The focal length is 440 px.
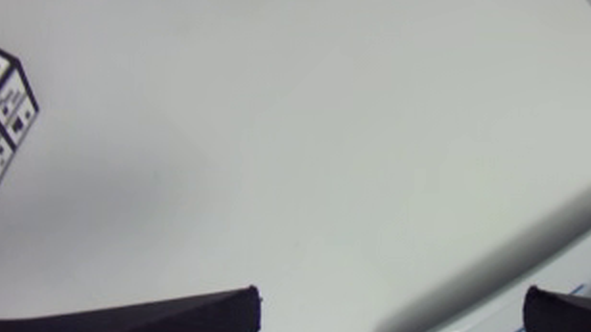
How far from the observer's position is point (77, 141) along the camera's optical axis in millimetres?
247

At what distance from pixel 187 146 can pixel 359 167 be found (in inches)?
4.68

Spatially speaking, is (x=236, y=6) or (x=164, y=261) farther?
(x=236, y=6)

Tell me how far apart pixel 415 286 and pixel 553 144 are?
22.9 centimetres

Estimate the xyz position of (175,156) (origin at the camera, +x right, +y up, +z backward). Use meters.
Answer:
(-0.075, 0.006, -0.265)

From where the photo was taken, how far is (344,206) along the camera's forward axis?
288 mm

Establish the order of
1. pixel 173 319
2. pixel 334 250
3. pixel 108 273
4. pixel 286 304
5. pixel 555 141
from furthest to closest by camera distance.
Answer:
pixel 555 141 > pixel 334 250 > pixel 286 304 > pixel 108 273 > pixel 173 319

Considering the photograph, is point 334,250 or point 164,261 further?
point 334,250

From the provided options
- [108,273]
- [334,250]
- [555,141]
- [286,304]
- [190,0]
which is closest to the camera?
[108,273]

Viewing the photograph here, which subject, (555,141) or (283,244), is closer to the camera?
(283,244)

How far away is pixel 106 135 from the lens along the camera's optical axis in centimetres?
25.5

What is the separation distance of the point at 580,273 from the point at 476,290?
13.6cm

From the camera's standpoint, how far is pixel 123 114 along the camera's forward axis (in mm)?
263

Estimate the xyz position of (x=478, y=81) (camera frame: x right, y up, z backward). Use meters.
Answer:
(0.167, 0.081, -0.374)

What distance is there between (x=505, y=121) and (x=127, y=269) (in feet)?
1.102

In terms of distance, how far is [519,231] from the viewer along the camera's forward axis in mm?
329

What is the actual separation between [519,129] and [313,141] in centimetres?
21.0

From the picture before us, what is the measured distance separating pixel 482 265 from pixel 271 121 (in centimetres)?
19.1

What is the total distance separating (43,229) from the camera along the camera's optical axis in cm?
22.4

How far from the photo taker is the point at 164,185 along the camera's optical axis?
256mm

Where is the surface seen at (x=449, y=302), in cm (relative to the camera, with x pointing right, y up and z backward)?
(10.8, -9.8, -28.7)

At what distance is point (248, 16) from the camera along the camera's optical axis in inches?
12.45

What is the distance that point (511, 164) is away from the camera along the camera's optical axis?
35.3cm
